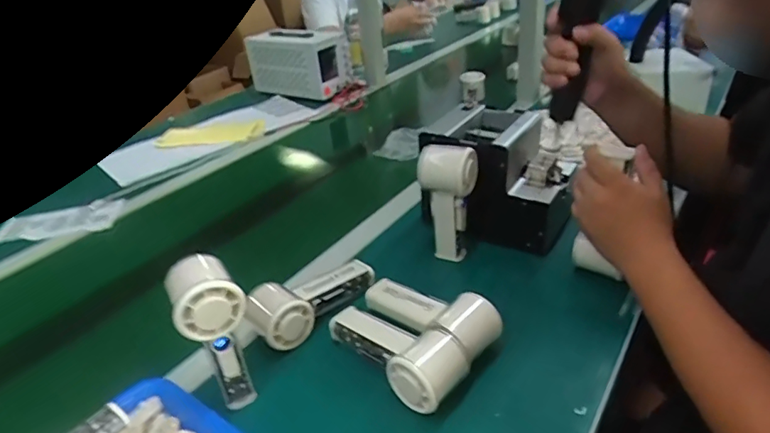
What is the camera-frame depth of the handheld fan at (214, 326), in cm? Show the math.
Edge pixels: (170, 266), (257, 396)
Real span across the view ≈ 14.5 cm
Span in pixels = √((257 − 170)² + (396 − 266)²) = 156 px
Focal length ≈ 510 px
Depth = focal length × real span / span in pixels = 510 × 14.5 / 156 = 47.4 cm
